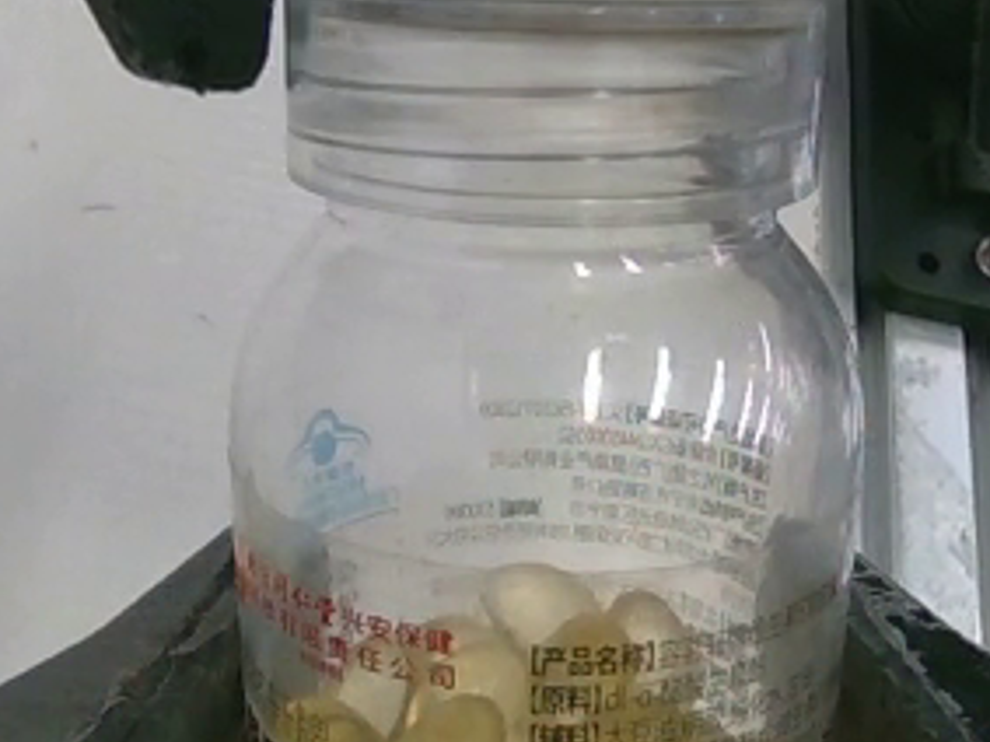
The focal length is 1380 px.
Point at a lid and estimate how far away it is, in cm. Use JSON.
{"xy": [547, 96], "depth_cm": 8.5}
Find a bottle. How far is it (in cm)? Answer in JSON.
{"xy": [547, 414], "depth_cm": 9.1}
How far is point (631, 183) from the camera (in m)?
0.09
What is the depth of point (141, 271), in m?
0.29
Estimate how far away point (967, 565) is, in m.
0.32
